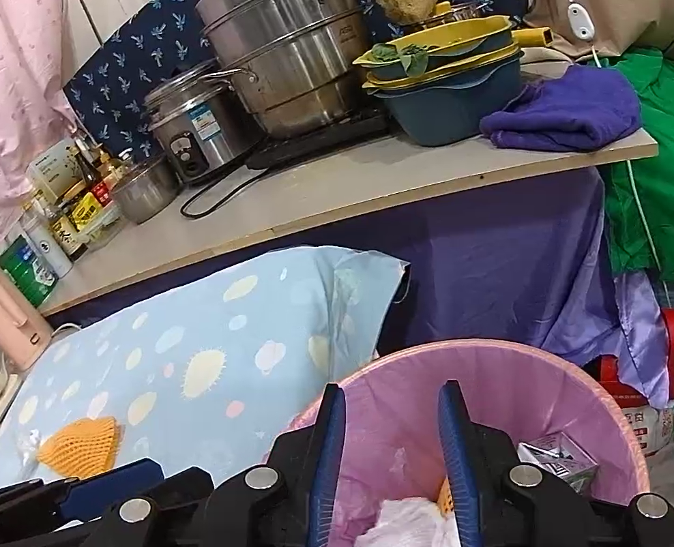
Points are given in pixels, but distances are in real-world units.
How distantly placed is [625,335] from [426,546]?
1.728 feet

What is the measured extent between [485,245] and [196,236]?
467 mm

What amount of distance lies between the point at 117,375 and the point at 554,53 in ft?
3.100

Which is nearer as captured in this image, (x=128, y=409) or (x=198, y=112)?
(x=128, y=409)

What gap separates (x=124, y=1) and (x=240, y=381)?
1.302m

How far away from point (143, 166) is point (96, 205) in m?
0.314

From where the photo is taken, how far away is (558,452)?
242 mm

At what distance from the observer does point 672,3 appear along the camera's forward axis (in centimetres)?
49.1

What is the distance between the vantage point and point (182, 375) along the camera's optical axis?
44.0 centimetres

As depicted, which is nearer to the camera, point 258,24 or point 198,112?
point 258,24

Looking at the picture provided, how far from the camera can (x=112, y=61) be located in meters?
1.059

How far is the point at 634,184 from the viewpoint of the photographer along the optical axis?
486 mm

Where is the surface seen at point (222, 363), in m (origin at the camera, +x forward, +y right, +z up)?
(0.427, -0.122, -0.092)

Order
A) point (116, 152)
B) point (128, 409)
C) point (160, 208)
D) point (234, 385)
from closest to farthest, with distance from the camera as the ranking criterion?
point (234, 385) < point (128, 409) < point (160, 208) < point (116, 152)

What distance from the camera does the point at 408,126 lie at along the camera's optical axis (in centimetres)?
55.5

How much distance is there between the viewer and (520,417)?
277 millimetres

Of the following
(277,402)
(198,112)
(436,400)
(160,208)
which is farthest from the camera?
(160,208)

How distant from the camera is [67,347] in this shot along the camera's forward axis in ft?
2.222

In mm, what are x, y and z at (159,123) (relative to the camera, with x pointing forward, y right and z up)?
(868, -414, 342)

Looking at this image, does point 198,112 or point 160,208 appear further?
point 160,208

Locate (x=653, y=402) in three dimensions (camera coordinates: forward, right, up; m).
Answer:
(0.494, 0.482, -0.196)

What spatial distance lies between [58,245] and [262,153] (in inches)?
29.59

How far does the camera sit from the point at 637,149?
1.194 ft
